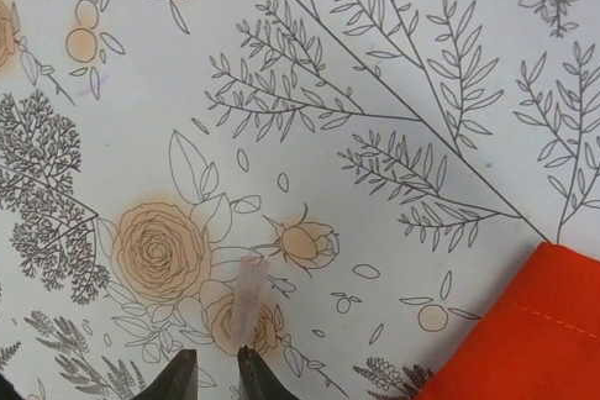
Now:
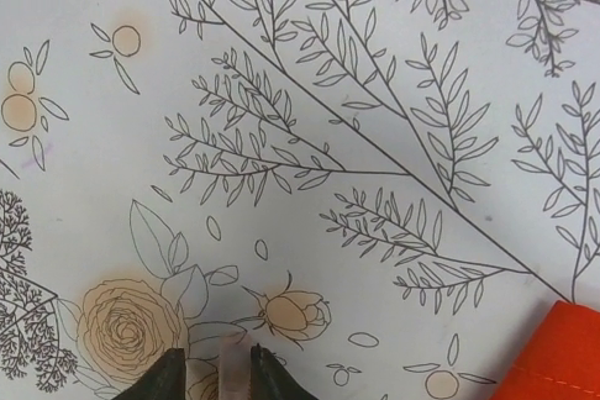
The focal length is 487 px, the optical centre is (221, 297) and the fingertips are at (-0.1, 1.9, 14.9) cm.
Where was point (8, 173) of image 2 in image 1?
[66, 100]
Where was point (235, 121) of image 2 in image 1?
[271, 63]
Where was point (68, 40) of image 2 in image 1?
out of view
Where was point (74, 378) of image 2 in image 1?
[105, 292]
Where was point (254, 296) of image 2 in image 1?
[273, 225]
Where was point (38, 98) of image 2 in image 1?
[100, 32]
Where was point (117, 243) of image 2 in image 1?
[156, 170]
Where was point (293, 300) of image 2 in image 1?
[306, 231]
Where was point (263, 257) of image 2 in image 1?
[284, 189]
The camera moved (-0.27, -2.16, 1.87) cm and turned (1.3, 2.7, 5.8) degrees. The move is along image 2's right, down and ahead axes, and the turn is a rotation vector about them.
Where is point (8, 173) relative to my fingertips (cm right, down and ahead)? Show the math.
Same point in image 1: (66, 100)
Lens distortion: small
With the camera's turn undone = (66, 100) rotated by (-1.3, -2.7, -5.8) degrees = (23, 127)
Parallax in y = 127 - 173 = -46 px
Pixels from centre = 127 - 297 = -170 px
Depth = (focal length × move down - pixels from centre × move ahead) / parallax = (487 × (-2.16) - (-170) × 1.87) / (-46) = (-1051.92 - (-317.9)) / (-46) = -734.02 / (-46) = 16.0 cm
Right of the camera = (x - centre x) × depth / focal length = (8 - 221) × 16.0 / 487 = -7.0 cm
Down from the camera = (y - centre y) × depth / focal length = (173 - 297) × 16.0 / 487 = -4.1 cm
From the fingertips = (right, down, depth) - fingertips = (-7.0, -4.1, 16.0) - (-0.1, 1.9, 14.9) = (-6.9, -6.0, 1.1) cm
Is that point where the fingertips would close? no
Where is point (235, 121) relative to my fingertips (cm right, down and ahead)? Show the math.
Same point in image 1: (271, 63)
Lens distortion: small
With the camera's turn undone = (271, 63) rotated by (-1.3, -2.7, -5.8) degrees = (225, 74)
Parallax in y = 74 - 121 = -47 px
Pixels from centre = 74 - 297 = -223 px
Depth = (focal length × move down - pixels from centre × move ahead) / parallax = (487 × (-2.16) - (-223) × 1.87) / (-47) = (-1051.92 - (-417.01)) / (-47) = -634.91 / (-47) = 13.5 cm
Right of the camera = (x - centre x) × depth / focal length = (235 - 221) × 13.5 / 487 = 0.4 cm
Down from the camera = (y - centre y) × depth / focal length = (121 - 297) × 13.5 / 487 = -4.9 cm
From the fingertips = (right, down, depth) - fingertips = (0.4, -4.9, 13.5) - (-0.1, 1.9, 14.9) = (0.5, -6.8, -1.4) cm
Is that point where the fingertips would close? no
